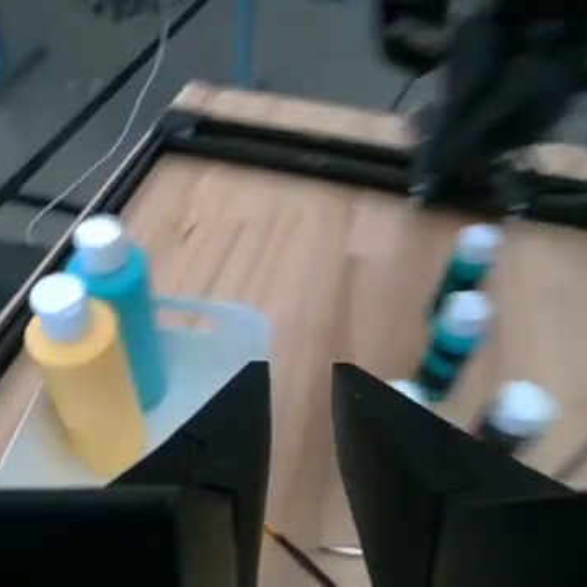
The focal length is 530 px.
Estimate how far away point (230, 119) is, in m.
0.69
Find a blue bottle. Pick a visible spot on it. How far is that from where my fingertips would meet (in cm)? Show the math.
Where the fingertips would meet: at (304, 390), depth ≈ 11.0 cm
Blue bottle: at (459, 331), depth ≈ 37.1 cm
Forward = object depth − fingertip depth = 37.1 − 11.0 = 26.1 cm
Right of the fingertips ≈ 13.3 cm
Down from the fingertips ≈ 0.4 cm
Total distance = √(forward² + right² + down²) = √(26.1² + 13.3² + 0.4²) = 29.3 cm
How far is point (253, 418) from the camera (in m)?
0.08
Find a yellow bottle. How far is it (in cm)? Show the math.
Pixel: (75, 348)
Edge pixels: (47, 391), (124, 356)
Size in pixels = √((124 − 47)² + (391 − 356)²) = 85 px
Real size ≈ 4.5 cm
Distance from the camera = focal length × real size / size in pixels = 530 × 4.5 / 85 = 28.1 cm
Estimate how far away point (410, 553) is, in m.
0.07
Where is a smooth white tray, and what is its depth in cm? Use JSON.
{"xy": [209, 353], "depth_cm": 45.1}
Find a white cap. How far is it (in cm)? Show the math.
Pixel: (61, 292)
Edge pixels: (47, 275), (78, 337)
Size in pixels = √((78 − 47)² + (337 − 275)²) = 69 px
Real size ≈ 3.6 cm
Distance from the camera = focal length × real size / size in pixels = 530 × 3.6 / 69 = 27.7 cm
